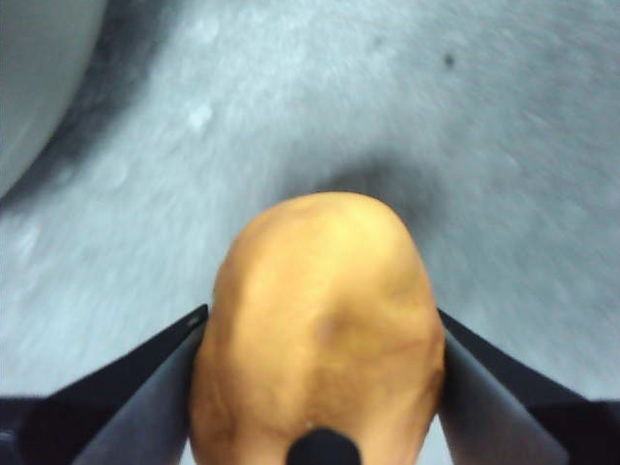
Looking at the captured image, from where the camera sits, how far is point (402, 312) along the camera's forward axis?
0.090 m

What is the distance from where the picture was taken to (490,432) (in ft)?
0.296

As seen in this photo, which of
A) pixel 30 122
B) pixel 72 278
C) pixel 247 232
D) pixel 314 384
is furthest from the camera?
pixel 72 278

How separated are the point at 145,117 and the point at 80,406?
0.120m

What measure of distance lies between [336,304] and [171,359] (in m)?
0.041

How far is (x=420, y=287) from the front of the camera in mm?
97

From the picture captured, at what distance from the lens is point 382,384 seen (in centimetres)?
8.3

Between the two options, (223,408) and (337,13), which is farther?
(337,13)

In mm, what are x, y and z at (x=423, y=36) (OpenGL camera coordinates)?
(38, 66, -149)

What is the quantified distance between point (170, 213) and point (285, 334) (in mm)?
98

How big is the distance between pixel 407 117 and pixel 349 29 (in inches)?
1.43

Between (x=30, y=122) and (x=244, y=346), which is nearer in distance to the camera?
(x=244, y=346)

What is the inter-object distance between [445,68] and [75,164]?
13.9cm

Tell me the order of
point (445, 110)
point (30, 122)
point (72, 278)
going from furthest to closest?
point (72, 278) → point (445, 110) → point (30, 122)

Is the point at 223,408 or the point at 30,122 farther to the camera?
the point at 30,122

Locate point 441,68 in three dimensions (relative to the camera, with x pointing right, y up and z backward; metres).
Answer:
(0.044, 0.055, -0.149)

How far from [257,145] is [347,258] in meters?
0.084

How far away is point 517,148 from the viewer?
0.147 m

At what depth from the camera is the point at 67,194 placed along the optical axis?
170mm

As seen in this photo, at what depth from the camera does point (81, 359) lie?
6.80 inches

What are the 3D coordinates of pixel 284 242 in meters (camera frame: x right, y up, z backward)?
(-0.005, -0.002, -0.092)

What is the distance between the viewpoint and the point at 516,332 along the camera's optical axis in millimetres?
150

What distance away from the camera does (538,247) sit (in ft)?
0.485
